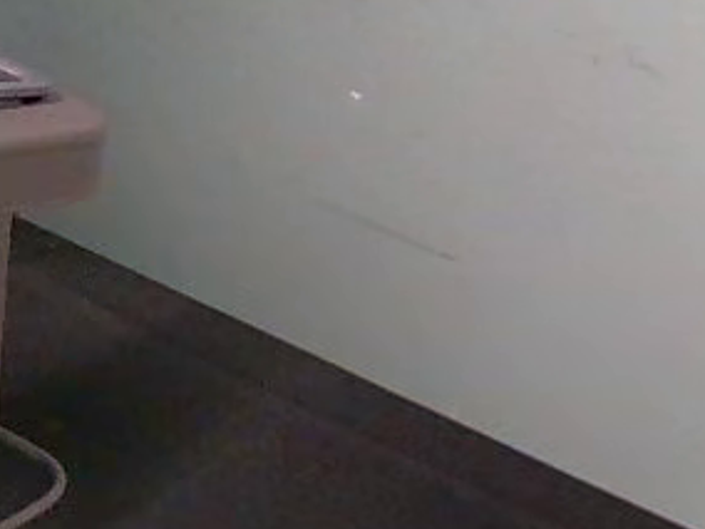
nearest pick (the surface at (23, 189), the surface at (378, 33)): the surface at (23, 189)
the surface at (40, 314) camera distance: 0.446 metres
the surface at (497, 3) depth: 0.684 metres
